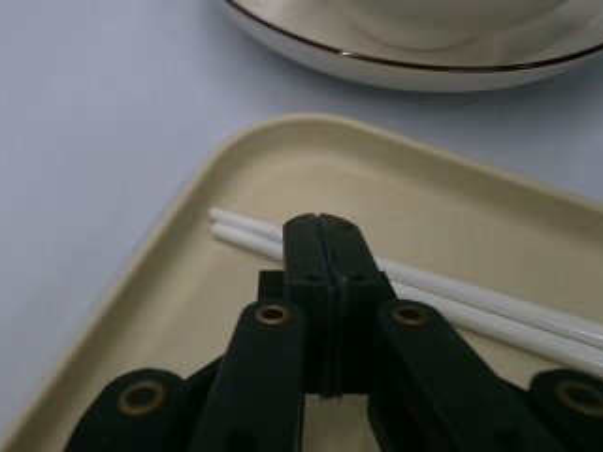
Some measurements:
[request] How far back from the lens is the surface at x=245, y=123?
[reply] 14.2 cm.
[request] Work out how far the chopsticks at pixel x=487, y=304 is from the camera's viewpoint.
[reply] 10.9 cm.
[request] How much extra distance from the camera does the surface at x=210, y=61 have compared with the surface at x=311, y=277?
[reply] 8.2 cm.
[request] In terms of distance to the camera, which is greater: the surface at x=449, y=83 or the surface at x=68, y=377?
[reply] The surface at x=449, y=83.
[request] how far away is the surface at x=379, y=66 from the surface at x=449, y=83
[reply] 2.2 cm.
